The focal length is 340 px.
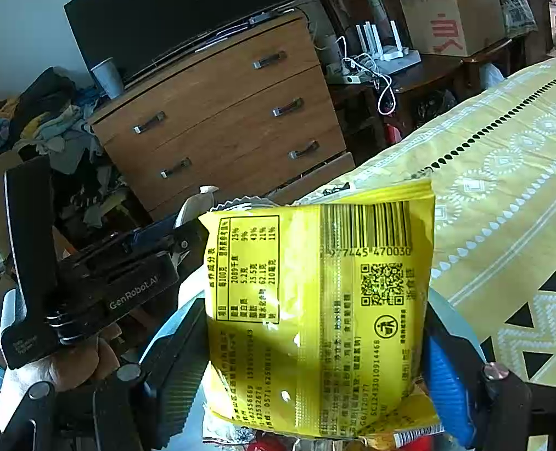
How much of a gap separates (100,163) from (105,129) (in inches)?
5.47

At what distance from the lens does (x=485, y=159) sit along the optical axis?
0.508m

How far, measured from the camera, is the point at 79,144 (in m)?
0.956

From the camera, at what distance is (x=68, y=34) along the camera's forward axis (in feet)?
3.045

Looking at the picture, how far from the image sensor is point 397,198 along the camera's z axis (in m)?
0.099

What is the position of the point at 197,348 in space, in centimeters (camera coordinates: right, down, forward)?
(-2.5, 3.8, 9.8)

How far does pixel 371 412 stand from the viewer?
0.294ft

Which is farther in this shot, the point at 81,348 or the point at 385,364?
the point at 81,348

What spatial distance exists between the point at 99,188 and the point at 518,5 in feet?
6.795

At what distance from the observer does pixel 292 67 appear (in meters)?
0.989

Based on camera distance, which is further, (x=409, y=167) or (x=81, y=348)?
(x=409, y=167)

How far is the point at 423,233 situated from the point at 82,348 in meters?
0.173

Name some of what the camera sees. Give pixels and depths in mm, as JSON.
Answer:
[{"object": "yellow snack bag", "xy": [320, 309], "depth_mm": 97}]

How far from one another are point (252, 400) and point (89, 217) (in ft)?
3.518

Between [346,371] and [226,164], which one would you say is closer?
[346,371]

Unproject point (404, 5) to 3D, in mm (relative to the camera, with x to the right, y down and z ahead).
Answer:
(537, -984, 1189)

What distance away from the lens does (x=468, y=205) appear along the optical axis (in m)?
0.457

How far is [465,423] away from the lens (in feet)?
0.197
